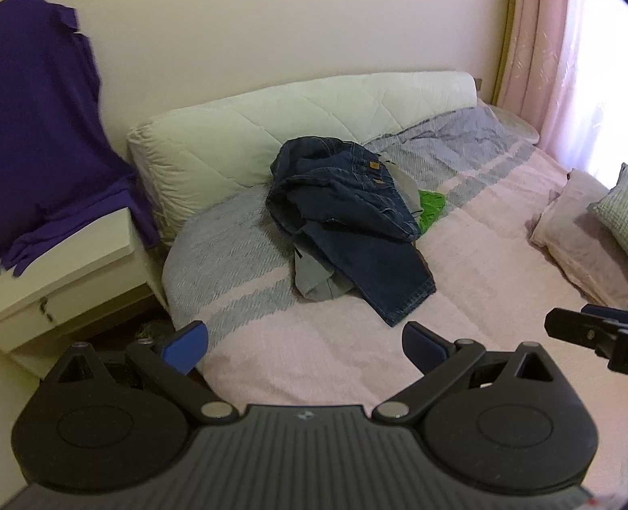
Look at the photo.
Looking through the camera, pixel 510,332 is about 55.2 centimeters away.
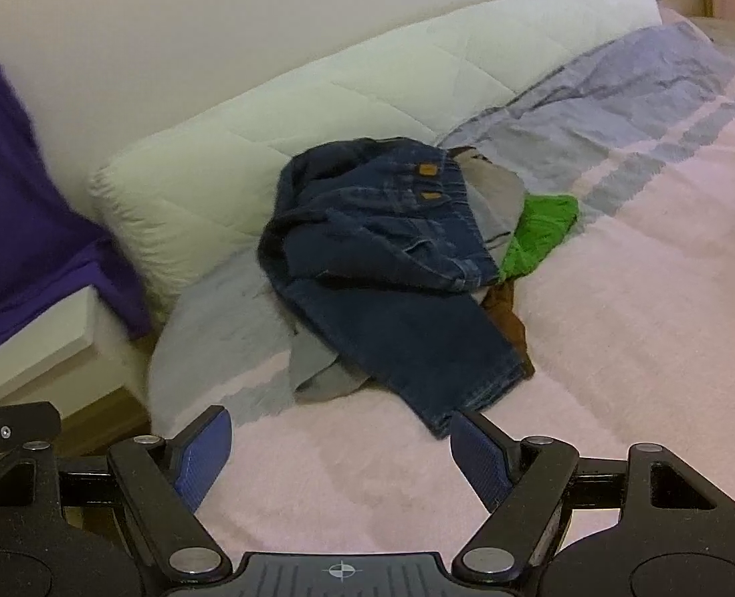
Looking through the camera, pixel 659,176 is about 72.8 centimeters away.
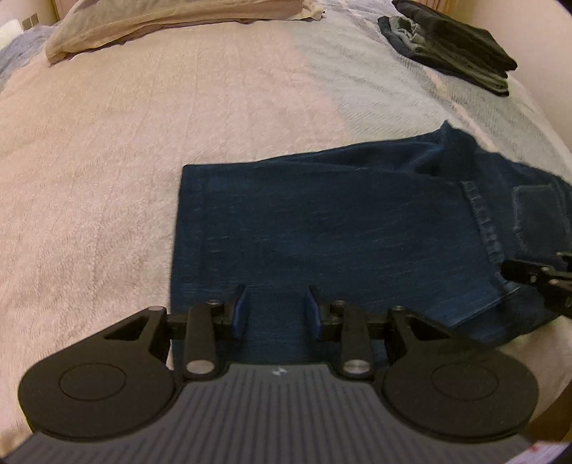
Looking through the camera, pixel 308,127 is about 29.5 centimeters away.
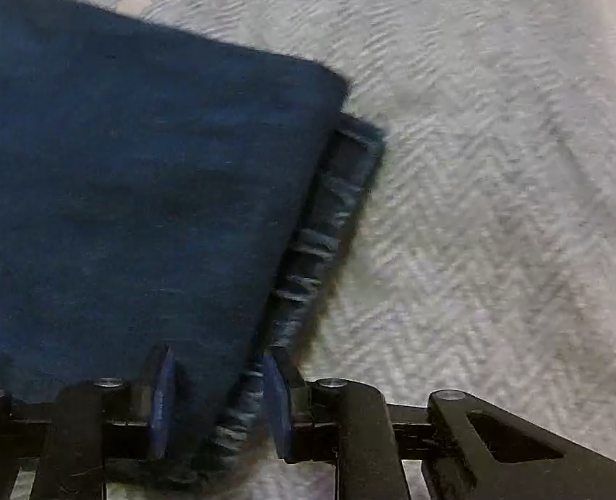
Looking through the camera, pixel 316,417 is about 10.0 centimeters away.
